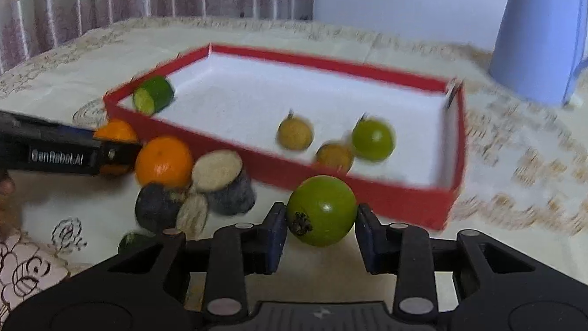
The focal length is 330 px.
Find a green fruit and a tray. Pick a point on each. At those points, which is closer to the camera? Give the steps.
Green fruit: pixel (322, 207), depth ≈ 12.6 cm
Tray: pixel (235, 94), depth ≈ 35.3 cm
Comparison: 12.6 < 35.3
Closer: green fruit
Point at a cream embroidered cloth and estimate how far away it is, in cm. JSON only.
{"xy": [575, 189], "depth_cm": 23.7}
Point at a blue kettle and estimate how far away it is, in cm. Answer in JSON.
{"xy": [538, 61], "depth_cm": 39.7}
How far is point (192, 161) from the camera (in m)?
0.218
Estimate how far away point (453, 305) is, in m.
0.145
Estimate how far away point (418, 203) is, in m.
0.193
